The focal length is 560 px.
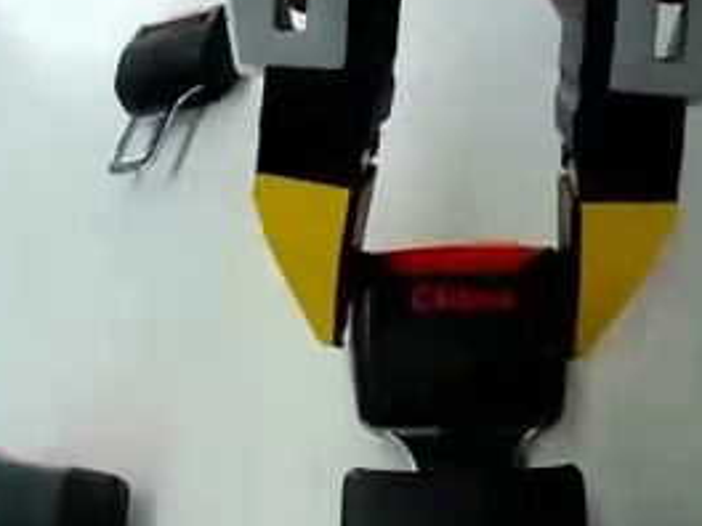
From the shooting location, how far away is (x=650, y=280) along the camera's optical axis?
142 mm

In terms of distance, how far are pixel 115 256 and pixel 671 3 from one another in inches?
6.90

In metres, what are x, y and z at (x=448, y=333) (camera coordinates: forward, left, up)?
(0.119, -0.021, -0.015)

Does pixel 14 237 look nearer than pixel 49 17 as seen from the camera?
Yes

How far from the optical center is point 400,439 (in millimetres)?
121

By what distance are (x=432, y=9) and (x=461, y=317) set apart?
0.159 meters

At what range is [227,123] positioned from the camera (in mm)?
205

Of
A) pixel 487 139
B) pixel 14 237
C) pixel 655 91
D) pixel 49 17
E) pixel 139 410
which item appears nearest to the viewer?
pixel 655 91

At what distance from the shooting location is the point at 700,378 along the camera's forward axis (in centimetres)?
12.5

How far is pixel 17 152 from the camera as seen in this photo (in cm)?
23.3

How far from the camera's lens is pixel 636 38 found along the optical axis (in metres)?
0.088

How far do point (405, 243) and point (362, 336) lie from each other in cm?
4.5

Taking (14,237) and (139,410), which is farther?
(14,237)

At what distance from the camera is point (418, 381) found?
0.391 feet

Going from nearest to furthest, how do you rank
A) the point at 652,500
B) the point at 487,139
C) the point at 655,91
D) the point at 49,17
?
the point at 655,91 → the point at 652,500 → the point at 487,139 → the point at 49,17

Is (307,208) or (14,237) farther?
(14,237)

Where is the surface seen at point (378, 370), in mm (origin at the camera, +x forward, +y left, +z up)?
(122, -6, -24)

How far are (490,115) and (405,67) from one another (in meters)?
0.041

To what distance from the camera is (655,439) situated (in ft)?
0.393

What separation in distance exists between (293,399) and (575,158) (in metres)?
0.092

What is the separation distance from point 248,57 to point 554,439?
11.1cm

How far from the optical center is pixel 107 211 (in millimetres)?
196

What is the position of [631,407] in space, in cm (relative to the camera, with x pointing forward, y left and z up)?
(12.5, -7.0, -3.5)
